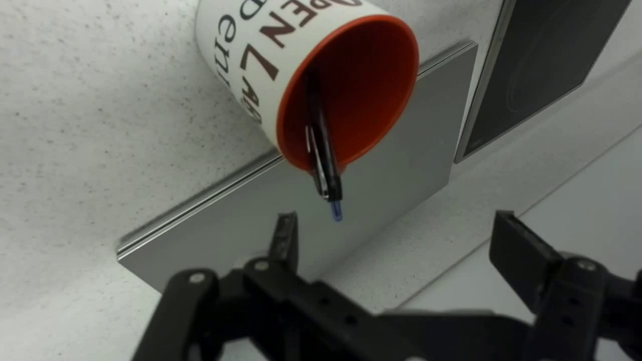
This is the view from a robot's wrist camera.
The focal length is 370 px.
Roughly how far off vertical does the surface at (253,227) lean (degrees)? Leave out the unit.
89
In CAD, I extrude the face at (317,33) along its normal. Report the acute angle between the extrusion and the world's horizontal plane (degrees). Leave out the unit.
4
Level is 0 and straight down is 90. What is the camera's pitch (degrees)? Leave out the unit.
34
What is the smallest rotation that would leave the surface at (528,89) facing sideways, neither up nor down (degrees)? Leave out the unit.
89
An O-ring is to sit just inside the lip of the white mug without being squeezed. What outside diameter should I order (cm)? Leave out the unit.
8
